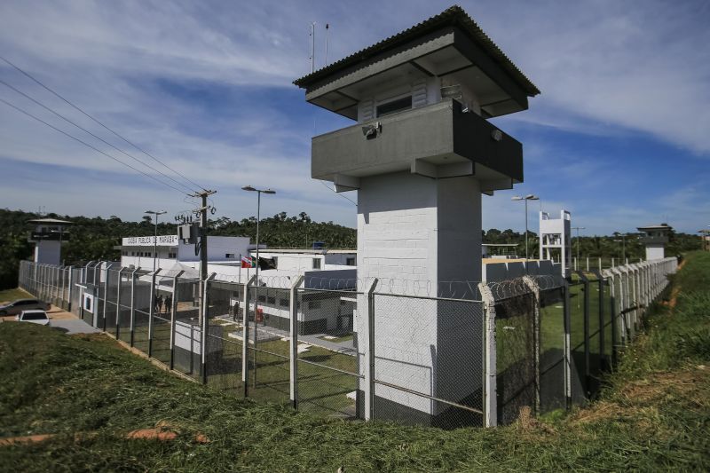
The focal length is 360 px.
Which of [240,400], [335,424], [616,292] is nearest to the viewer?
[335,424]

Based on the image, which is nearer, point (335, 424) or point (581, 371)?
point (335, 424)

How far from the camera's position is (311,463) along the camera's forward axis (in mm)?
3967

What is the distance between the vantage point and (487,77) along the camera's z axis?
973 cm

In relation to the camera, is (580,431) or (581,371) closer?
(580,431)

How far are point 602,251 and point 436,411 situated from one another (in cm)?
6581

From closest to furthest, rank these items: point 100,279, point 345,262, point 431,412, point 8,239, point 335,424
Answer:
point 335,424 → point 431,412 → point 100,279 → point 345,262 → point 8,239

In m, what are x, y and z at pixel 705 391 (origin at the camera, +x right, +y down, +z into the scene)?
(4.29, 1.90, 4.43)

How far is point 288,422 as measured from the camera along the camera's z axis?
5172mm

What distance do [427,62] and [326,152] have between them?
3.55m

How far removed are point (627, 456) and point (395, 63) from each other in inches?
335

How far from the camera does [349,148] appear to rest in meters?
9.90

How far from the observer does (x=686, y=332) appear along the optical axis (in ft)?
22.3

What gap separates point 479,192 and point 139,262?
50728mm

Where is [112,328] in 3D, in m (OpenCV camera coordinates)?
(-11.61, 4.42, 17.31)

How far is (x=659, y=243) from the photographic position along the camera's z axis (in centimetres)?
3494

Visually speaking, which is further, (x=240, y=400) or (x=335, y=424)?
(x=240, y=400)

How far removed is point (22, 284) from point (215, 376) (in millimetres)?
46535

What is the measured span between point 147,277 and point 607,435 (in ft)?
53.9

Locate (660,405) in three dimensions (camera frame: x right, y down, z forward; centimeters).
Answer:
(360, 199, 426)

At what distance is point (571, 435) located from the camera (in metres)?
4.05

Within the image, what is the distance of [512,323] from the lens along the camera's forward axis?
20.6 feet

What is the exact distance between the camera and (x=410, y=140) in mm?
8648
